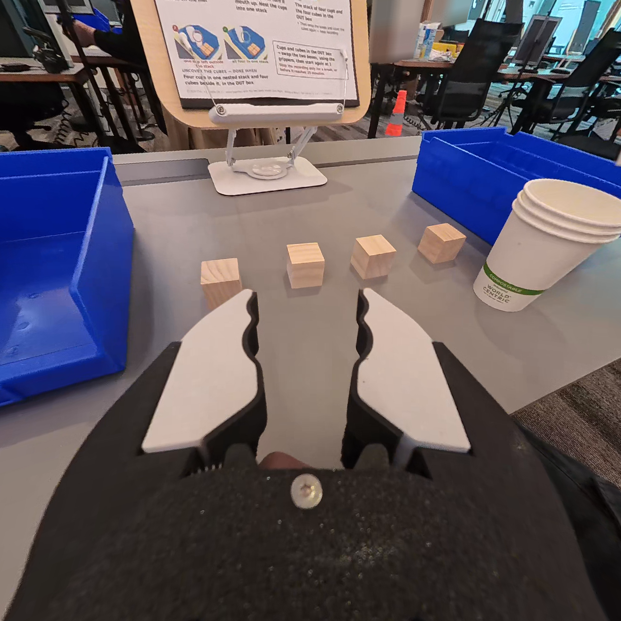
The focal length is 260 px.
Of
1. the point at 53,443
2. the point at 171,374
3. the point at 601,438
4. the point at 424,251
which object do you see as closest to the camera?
the point at 171,374

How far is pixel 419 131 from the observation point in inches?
132.09

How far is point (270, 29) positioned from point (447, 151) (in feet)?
1.048

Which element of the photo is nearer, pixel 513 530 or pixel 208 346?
pixel 513 530

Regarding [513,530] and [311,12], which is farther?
[311,12]

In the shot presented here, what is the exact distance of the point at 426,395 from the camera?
0.072 metres

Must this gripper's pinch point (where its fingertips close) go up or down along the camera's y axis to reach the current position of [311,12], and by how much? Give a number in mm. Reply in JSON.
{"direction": "up", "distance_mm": 434}

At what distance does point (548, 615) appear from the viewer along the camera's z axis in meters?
0.036

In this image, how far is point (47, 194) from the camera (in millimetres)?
335

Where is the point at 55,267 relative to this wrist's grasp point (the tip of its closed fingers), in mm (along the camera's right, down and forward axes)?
(-314, -43, 179)

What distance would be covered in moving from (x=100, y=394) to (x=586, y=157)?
73.8 cm

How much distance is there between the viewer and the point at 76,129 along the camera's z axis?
2.606 metres

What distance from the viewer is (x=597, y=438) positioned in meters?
0.940

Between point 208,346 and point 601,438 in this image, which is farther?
point 601,438

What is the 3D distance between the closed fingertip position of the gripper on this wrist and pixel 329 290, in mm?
183

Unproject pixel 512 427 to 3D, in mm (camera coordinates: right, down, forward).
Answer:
(50, 29, 64)

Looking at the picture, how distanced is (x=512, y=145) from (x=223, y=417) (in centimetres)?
71.6

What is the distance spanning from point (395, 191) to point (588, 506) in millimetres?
553

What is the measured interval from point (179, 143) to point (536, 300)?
170.6cm

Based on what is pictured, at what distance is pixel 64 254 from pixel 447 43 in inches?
142.88

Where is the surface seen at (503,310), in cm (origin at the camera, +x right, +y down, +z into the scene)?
(23.1, 0.0, 31.2)

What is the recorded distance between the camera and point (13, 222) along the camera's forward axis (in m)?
0.339

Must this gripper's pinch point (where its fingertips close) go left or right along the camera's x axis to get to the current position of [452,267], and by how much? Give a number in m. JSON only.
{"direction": "right", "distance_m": 0.202}

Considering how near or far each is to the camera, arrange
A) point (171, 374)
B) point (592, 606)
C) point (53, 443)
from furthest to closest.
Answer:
point (53, 443) → point (171, 374) → point (592, 606)

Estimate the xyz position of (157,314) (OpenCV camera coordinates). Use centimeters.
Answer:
(-16.7, 0.4, 28.4)

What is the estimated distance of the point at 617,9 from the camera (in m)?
4.242

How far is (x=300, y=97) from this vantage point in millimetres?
408
